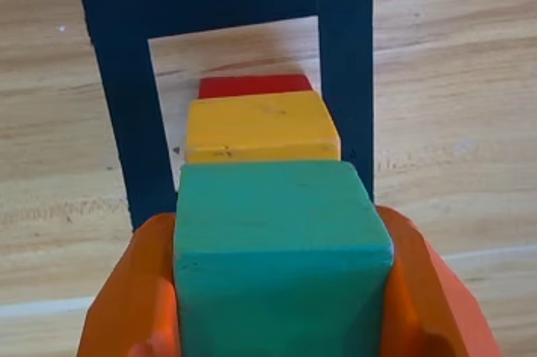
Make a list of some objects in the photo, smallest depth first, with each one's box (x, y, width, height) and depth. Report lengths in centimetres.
- yellow block: [186, 92, 155, 71], 16.0 cm
- red block: [198, 74, 114, 25], 21.9 cm

